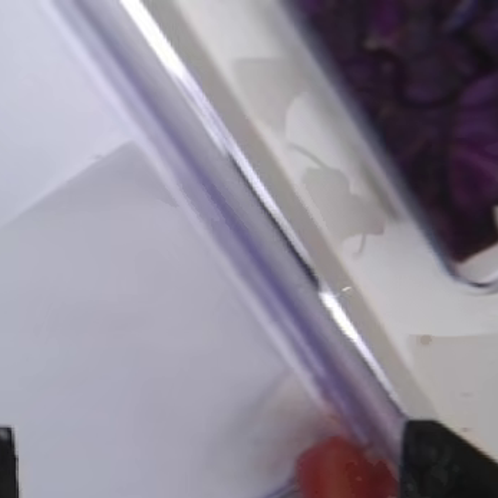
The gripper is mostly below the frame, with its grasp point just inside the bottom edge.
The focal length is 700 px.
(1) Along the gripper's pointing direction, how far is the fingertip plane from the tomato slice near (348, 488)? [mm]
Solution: 62 mm
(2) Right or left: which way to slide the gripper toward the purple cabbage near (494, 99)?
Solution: Right
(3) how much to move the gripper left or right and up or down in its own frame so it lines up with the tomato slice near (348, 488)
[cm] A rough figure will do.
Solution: 4 cm to the right, 5 cm down
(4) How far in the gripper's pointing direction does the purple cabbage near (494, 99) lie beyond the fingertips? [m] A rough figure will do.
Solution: 0.09 m
